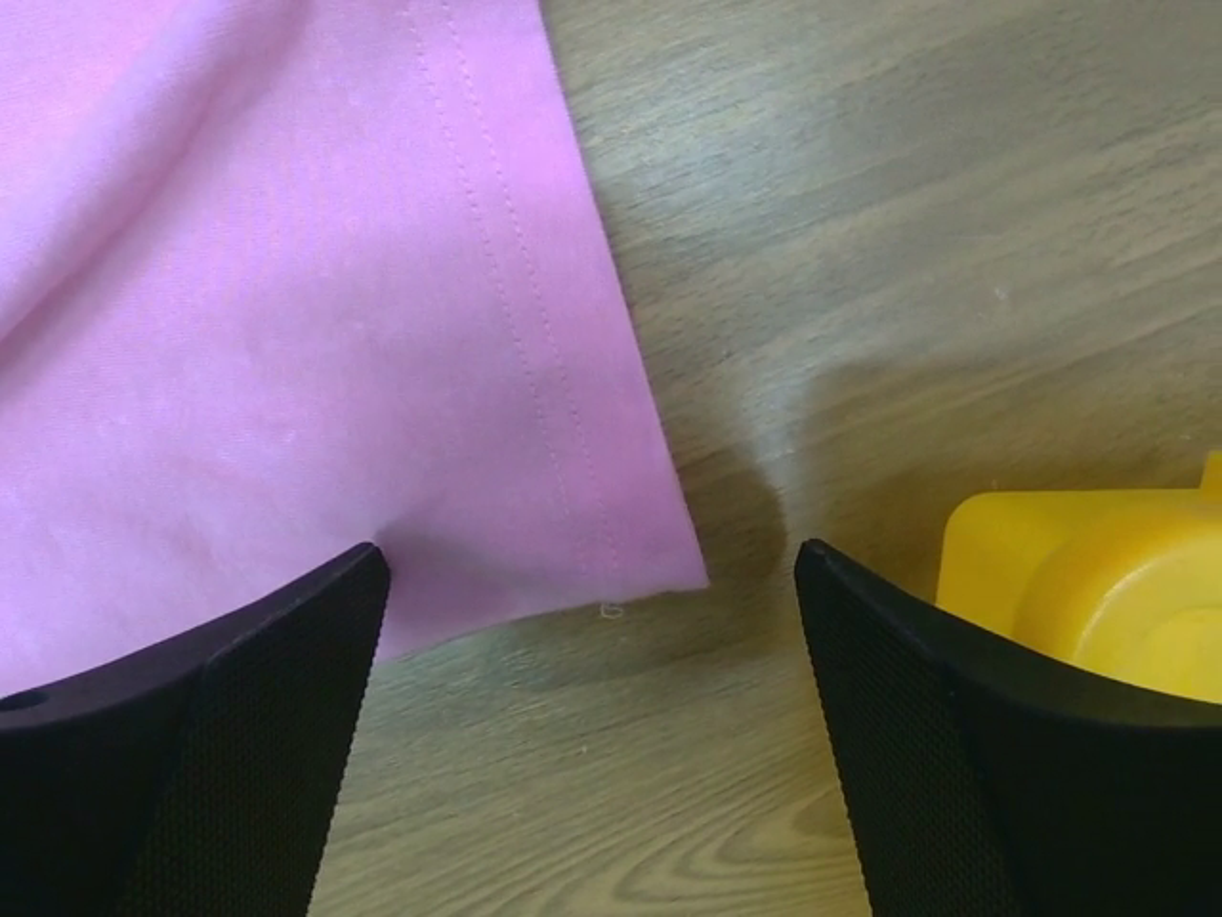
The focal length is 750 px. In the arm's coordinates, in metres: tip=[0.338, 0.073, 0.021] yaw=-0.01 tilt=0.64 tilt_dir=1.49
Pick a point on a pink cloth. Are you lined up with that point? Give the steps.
Pink cloth: pixel (316, 316)
Going straight down, the gripper lands at: (585, 547)
Offset right in the image ≈ -0.049 m
Offset up in the image ≈ 0.050 m
Image right, in the arm's axes = (cos(yaw), sin(yaw)) = (cos(-0.01), sin(-0.01)) = (1.000, -0.010)
Image up, in the arm's axes = (-sin(yaw), cos(yaw)) = (0.010, 1.000)
Move = offset right × image right + offset up × image up = -0.049 × (1.000, -0.010) + 0.050 × (0.010, 1.000) = (-0.049, 0.050) m
New position = tip + move = (0.338, 0.073) + (-0.049, 0.050) = (0.289, 0.123) m
Length of the move = √((-0.049)² + 0.050²) = 0.070 m
Lined up (within 0.02 m)? 0.070 ≥ 0.02, so no
